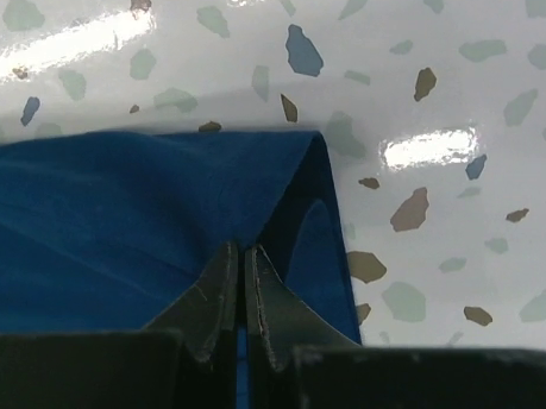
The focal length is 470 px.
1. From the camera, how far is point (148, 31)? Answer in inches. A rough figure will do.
8in.
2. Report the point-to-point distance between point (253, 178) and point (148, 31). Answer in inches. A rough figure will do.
3in.
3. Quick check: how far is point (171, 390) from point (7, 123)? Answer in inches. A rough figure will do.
9in.
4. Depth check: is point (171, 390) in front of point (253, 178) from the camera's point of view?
Yes.
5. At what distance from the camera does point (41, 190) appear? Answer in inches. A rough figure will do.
9in.
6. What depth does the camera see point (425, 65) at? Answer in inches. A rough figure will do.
7in.
